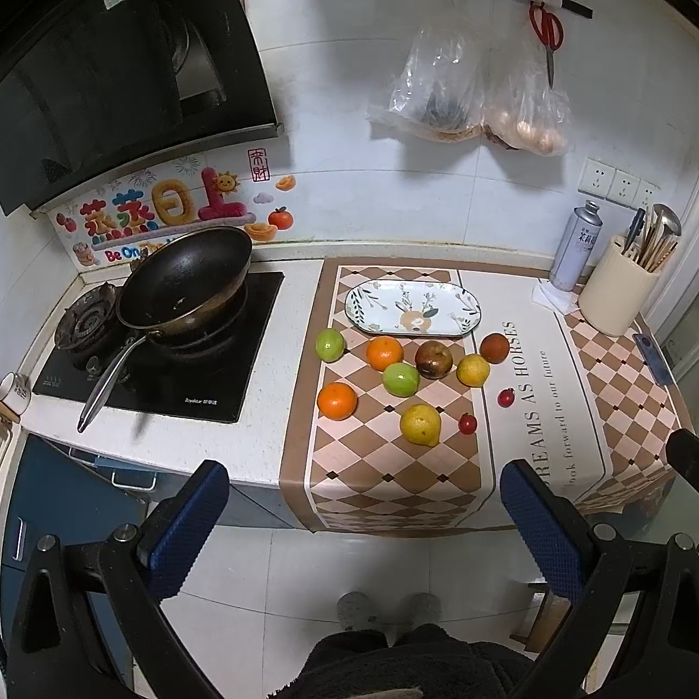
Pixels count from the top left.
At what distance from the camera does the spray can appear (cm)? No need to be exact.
~62 cm.

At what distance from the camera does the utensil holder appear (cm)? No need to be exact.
~54 cm.

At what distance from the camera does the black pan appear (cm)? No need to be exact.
~66 cm.

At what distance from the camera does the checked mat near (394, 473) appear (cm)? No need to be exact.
~47 cm.

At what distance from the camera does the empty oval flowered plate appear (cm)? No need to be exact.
~67 cm.

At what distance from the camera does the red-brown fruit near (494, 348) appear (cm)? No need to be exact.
~56 cm.

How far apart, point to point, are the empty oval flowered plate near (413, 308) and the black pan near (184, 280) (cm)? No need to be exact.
~52 cm.

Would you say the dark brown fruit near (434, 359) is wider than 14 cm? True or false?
False.

